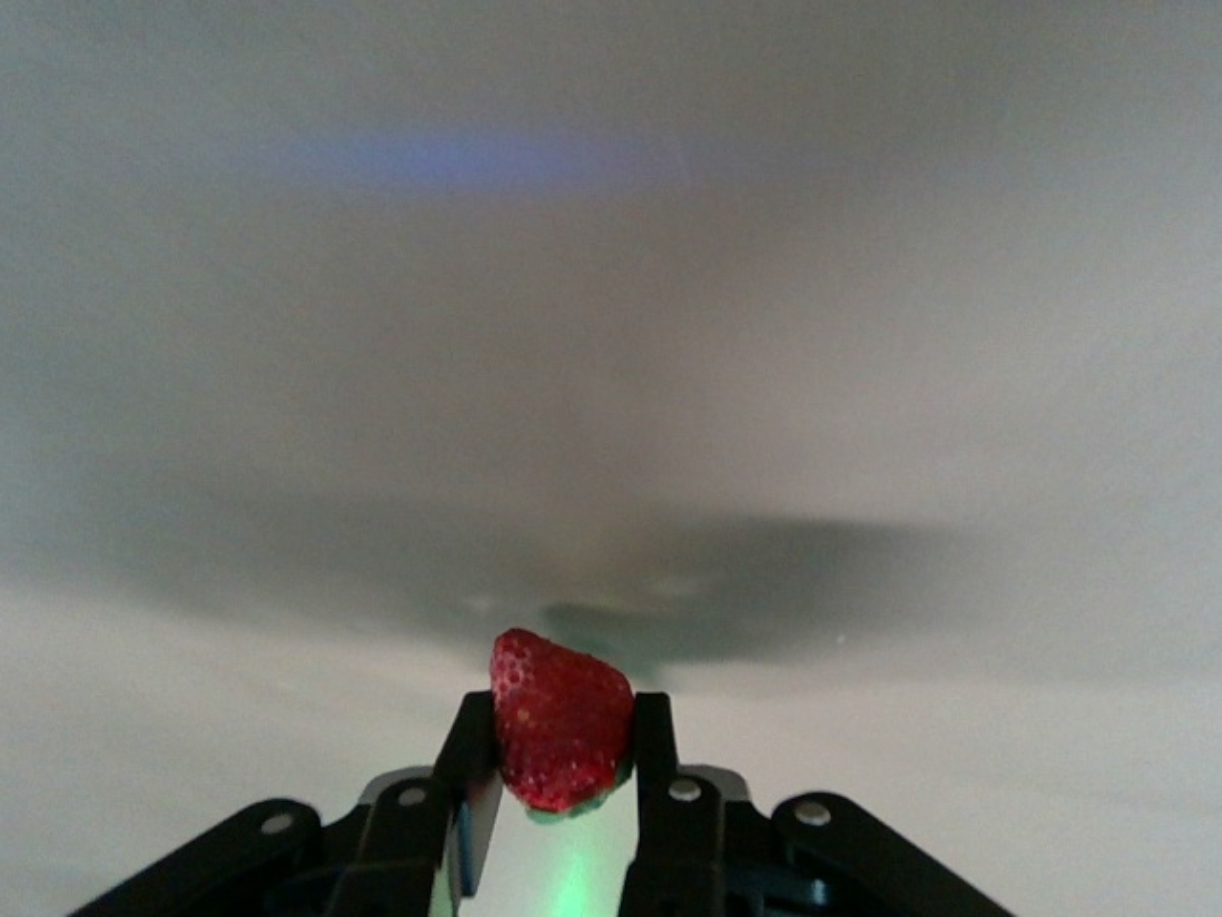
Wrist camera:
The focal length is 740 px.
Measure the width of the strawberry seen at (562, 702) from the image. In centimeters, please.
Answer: ~2.6 centimeters
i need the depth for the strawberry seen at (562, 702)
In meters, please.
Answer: ~0.141 meters
